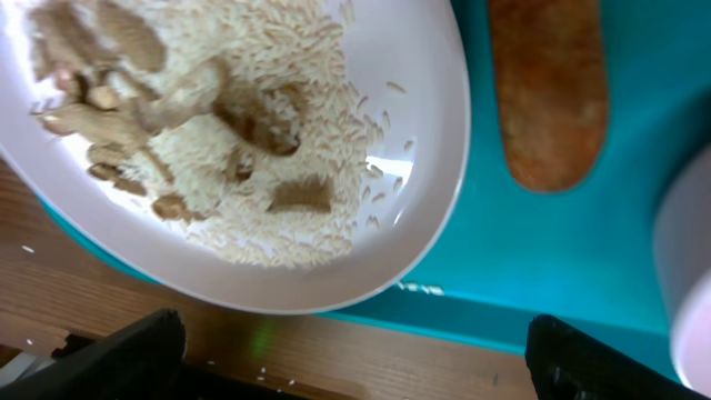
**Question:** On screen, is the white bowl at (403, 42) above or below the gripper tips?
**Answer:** Above.

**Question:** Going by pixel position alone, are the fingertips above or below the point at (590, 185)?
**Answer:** Below.

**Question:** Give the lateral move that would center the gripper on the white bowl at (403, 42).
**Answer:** 1.5 cm to the right.

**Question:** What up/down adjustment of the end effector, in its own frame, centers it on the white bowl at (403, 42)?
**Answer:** 6.7 cm up.

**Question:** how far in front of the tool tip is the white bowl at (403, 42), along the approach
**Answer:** 4.9 cm.

